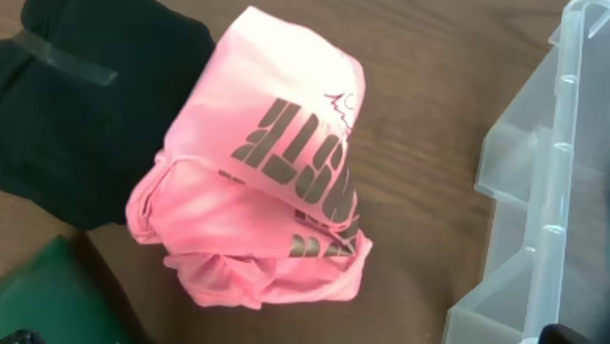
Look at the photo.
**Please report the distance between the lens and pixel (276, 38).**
37.3 cm.

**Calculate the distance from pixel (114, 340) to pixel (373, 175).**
21.8 cm.

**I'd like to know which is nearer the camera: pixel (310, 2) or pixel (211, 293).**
Pixel (211, 293).

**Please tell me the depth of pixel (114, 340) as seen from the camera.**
25.5 cm.

